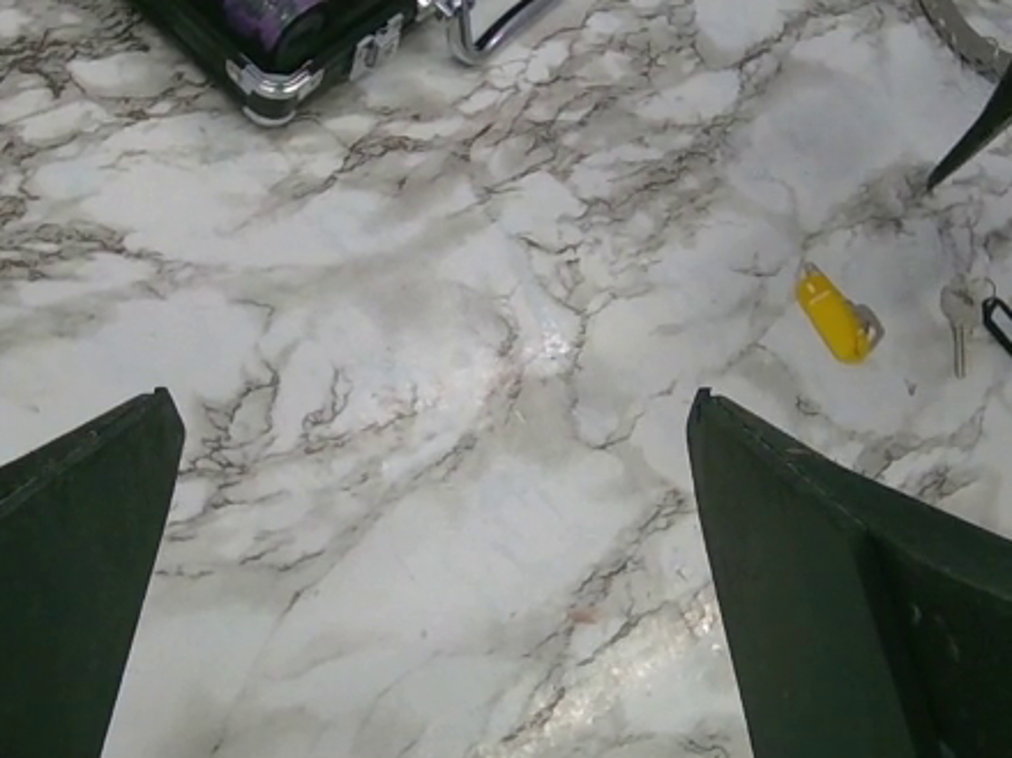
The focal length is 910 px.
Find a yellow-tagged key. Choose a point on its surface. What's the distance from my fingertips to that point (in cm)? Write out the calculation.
Where the fingertips would meet: at (430, 420), depth ≈ 14.9 cm
Yellow-tagged key: at (849, 328), depth ≈ 45.0 cm
Forward = object depth - fingertip depth = 45.0 - 14.9 = 30.1 cm
Right of the fingertips ≈ 19.6 cm
Down from the fingertips ≈ -0.8 cm
Distance = √(forward² + right² + down²) = √(30.1² + 19.6² + (-0.8)²) = 35.9 cm
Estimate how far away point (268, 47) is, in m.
0.358
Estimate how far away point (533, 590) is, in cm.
35.1
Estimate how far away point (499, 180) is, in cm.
41.6
